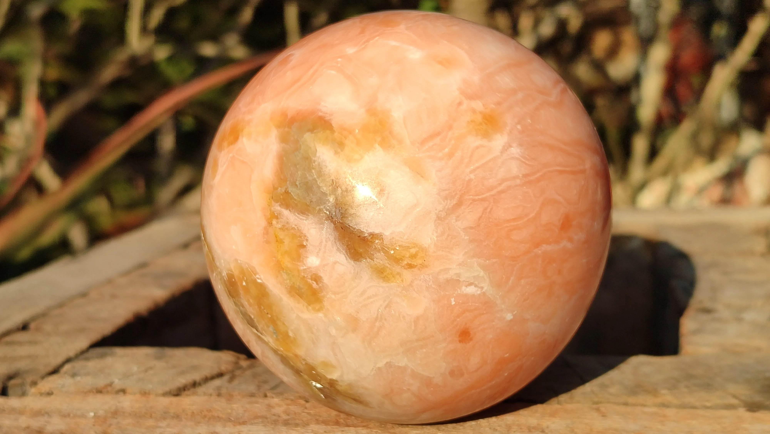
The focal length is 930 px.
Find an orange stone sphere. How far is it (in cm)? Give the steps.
Position in the image: (407, 215)
Opposite edges: (380, 419), (435, 15)
Apparent size = sqrt((435 - 380)^2 + (419 - 15)^2) = 408 px
Physical size ≈ 6.5 cm
Distance from the camera = focal length * physical size / apparent size = 930 * 6.5 / 408 = 14.8 cm
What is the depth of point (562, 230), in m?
0.149
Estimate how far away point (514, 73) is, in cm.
15.3
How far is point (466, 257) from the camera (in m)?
0.144
